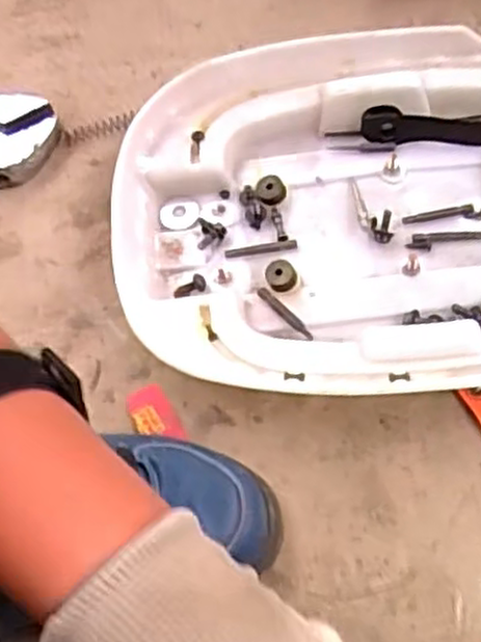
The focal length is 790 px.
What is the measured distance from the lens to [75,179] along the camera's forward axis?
596 millimetres

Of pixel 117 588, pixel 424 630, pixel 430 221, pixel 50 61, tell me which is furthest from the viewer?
pixel 50 61

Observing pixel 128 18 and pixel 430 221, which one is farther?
pixel 128 18

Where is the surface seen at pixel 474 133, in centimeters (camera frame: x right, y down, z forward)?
(17.0, -13.6, 56.0)

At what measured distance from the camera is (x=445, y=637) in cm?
44.2

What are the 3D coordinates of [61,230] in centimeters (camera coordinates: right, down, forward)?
(-12.7, -6.6, 57.7)

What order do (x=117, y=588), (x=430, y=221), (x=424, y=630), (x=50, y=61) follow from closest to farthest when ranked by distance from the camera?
(x=117, y=588) < (x=424, y=630) < (x=430, y=221) < (x=50, y=61)

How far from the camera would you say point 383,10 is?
0.659 meters

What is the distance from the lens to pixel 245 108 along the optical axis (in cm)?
57.1

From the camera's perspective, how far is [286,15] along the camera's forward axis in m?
0.646

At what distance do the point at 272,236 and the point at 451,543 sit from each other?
233mm

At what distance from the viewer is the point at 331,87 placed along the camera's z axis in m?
0.569

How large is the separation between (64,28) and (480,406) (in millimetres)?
448

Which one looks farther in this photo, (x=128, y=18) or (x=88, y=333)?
(x=128, y=18)

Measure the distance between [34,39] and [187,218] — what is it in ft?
0.754

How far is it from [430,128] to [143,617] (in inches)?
17.35

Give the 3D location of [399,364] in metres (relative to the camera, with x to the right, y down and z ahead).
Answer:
(0.097, 0.026, 0.473)

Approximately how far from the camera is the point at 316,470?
0.485 metres

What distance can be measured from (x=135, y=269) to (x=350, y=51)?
0.742ft

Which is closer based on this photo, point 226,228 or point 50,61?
point 226,228

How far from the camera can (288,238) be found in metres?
0.545

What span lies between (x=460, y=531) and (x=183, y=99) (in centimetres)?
34.7

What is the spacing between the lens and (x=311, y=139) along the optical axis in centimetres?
57.4
